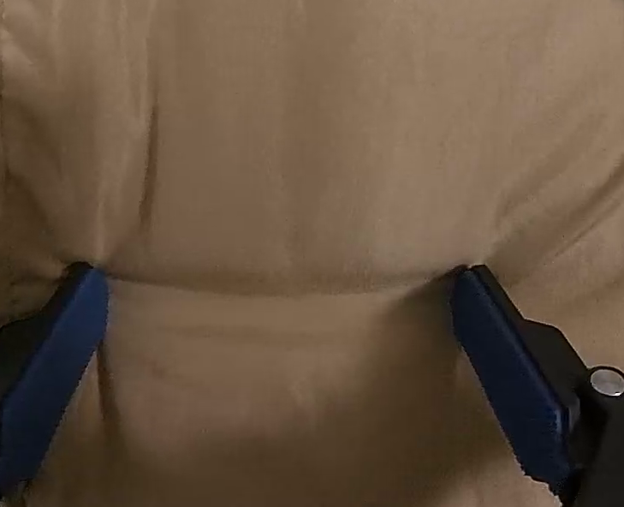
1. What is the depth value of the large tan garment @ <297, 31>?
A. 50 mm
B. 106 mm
B
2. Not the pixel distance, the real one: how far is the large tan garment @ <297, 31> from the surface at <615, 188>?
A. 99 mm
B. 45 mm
A
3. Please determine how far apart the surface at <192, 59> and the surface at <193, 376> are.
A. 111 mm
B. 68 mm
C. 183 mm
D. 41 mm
B
